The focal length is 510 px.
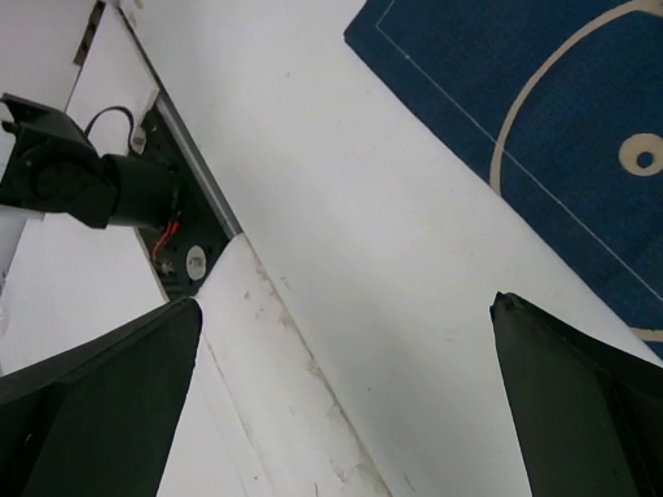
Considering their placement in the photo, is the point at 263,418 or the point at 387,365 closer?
the point at 387,365

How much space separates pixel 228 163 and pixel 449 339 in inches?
9.80

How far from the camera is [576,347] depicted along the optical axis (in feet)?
0.316

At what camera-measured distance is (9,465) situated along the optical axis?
7.4 cm

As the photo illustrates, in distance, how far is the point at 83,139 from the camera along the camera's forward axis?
40.1cm

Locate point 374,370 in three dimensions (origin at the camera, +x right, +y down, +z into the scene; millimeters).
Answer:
(27, 75, 314)

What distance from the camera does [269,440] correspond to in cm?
38.1

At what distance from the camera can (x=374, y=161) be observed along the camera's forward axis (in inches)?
12.51

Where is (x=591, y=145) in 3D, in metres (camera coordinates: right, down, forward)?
(0.118, -0.047, 0.224)

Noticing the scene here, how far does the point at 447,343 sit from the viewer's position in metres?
0.277

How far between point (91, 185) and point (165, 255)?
0.113 m

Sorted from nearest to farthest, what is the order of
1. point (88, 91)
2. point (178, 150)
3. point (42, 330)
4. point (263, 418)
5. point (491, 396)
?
point (491, 396), point (263, 418), point (178, 150), point (88, 91), point (42, 330)

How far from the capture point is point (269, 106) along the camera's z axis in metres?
0.396

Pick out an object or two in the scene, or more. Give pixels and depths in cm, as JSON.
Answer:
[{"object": "placemat", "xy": [595, 108], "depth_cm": 22.3}]

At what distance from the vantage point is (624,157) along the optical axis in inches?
8.41

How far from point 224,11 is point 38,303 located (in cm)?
53.7

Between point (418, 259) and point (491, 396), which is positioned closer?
point (491, 396)

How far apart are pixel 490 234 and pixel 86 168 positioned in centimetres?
30.3
